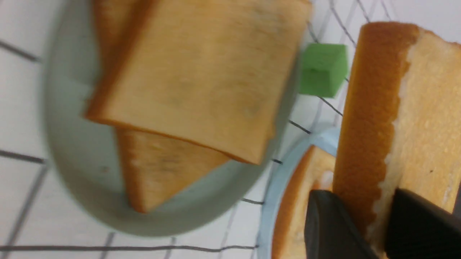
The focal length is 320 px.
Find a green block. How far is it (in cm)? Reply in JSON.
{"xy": [325, 68], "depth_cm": 27.0}
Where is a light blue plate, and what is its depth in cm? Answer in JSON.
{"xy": [324, 139], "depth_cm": 34.3}
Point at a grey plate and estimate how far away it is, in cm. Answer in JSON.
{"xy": [80, 142], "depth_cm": 15.0}
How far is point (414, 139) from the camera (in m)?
0.111
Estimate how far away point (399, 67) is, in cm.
9.2
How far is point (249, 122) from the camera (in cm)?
19.0
